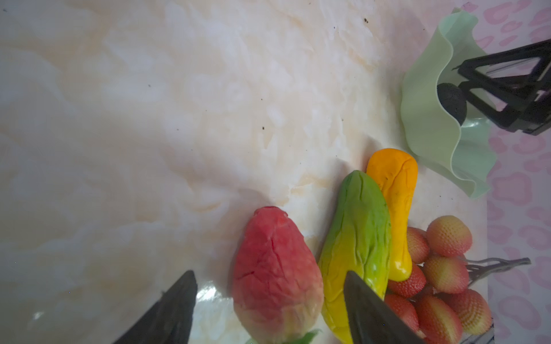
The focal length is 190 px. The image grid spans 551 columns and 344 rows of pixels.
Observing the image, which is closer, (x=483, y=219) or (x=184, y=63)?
(x=184, y=63)

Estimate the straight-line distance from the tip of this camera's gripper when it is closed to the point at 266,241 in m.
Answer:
0.021

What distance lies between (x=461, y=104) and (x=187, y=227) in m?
0.368

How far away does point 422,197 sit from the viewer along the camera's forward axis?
30.5cm

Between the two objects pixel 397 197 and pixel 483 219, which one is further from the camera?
pixel 483 219

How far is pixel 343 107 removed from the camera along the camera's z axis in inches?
7.92

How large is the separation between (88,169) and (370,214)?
0.181 m

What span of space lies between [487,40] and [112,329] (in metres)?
0.973

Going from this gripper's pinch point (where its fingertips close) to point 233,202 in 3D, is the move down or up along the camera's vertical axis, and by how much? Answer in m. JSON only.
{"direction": "up", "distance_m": 0.031}

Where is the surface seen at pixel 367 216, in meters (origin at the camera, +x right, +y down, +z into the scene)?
(0.078, 0.034, 0.154)

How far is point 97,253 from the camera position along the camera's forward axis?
0.299 ft

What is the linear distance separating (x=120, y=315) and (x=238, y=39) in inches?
6.62

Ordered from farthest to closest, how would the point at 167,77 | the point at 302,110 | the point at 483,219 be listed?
1. the point at 483,219
2. the point at 302,110
3. the point at 167,77

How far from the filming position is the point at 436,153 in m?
0.223

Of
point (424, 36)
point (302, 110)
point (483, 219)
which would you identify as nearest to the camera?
point (302, 110)

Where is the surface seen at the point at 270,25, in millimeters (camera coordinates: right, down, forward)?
(1, -109, 153)

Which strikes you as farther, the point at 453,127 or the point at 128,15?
the point at 453,127

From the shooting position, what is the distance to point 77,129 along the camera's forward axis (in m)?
0.089

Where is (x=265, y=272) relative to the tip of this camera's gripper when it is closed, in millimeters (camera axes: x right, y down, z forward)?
(-2, -1, 8)

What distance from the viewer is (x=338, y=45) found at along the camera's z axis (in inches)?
7.89

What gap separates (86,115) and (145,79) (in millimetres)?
32

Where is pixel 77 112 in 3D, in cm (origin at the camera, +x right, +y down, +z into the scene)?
(-8.9, -2.5, 9.0)

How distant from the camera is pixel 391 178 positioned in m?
0.193

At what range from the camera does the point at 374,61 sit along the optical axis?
0.239 m

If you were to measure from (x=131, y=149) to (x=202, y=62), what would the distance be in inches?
2.58

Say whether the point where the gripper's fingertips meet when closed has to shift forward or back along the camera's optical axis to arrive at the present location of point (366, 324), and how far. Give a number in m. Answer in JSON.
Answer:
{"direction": "back", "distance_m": 0.020}

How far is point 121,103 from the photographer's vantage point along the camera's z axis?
0.099m
